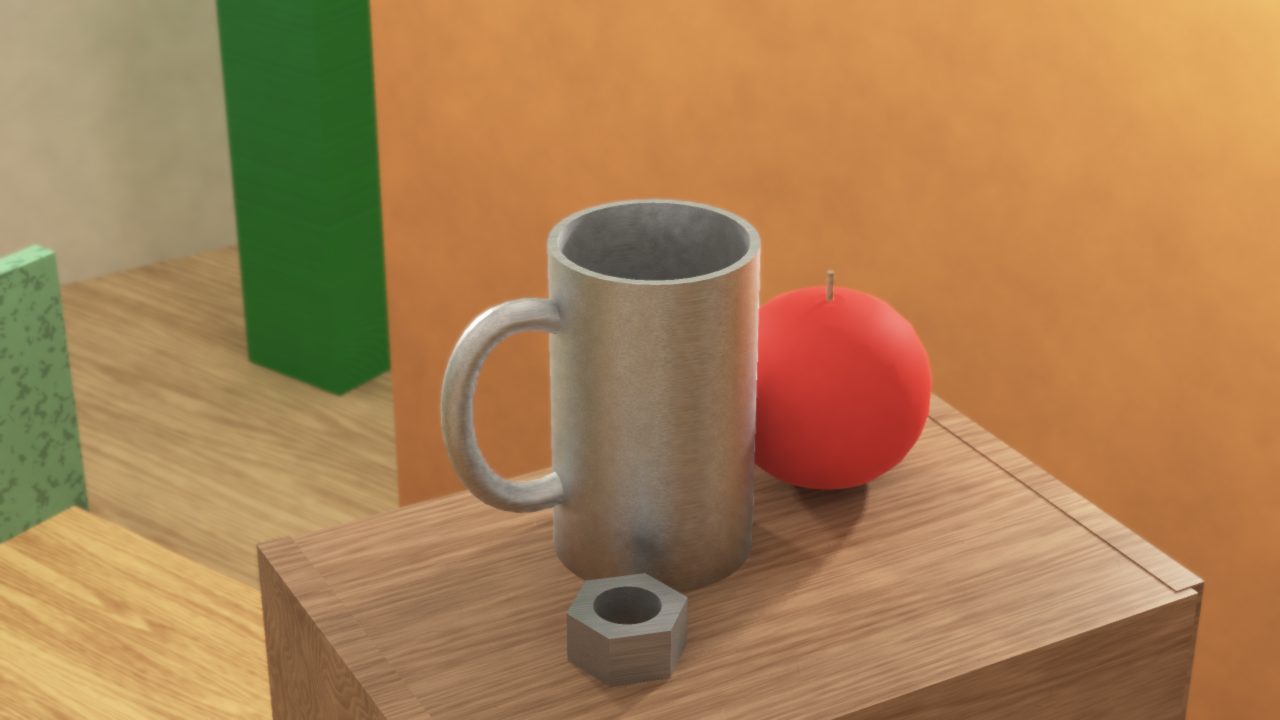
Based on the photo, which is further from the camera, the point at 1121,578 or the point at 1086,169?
the point at 1086,169

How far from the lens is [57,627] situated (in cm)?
137.5

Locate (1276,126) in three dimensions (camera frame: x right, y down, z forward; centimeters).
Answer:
(36.4, -13.4, 124.0)

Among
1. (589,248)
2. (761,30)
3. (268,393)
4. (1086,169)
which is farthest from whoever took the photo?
(268,393)

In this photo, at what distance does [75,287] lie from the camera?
348.3 centimetres

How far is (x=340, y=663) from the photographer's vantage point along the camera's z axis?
650 millimetres

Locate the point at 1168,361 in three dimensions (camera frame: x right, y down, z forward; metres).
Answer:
(0.327, 0.001, 1.339)

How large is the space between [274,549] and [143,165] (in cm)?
289.2

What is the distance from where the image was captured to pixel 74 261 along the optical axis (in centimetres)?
348.8

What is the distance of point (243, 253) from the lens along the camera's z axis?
315.4cm

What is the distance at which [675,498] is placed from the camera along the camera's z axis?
0.67 m

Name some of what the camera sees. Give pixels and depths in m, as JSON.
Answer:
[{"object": "nut", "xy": [627, 629], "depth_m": 0.633}]

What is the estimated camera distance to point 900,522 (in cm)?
71.9

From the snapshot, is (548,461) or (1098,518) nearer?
(1098,518)

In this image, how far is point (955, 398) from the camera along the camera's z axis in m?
1.45

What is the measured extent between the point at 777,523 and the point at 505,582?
95 millimetres

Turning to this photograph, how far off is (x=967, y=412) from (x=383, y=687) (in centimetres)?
86.5

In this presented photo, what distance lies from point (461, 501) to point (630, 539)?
8.3 centimetres
